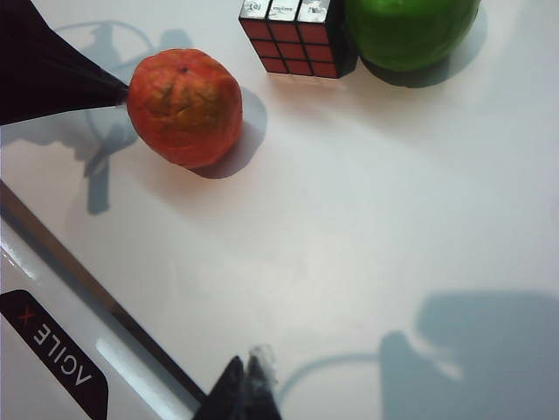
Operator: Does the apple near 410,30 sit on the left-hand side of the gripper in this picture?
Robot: No
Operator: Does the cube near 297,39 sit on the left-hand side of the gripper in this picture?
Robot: No
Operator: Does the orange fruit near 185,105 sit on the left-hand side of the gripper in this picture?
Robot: Yes
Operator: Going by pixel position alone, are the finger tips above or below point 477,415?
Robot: Above
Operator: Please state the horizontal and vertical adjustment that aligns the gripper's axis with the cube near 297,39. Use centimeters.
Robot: 1.3 cm to the right; 4.1 cm up
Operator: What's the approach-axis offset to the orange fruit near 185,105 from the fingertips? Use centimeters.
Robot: 16.6 cm
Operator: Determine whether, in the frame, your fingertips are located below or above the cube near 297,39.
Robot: Below
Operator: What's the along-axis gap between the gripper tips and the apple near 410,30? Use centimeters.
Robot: 17.2 cm
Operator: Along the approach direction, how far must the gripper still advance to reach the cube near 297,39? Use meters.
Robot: 0.207 m
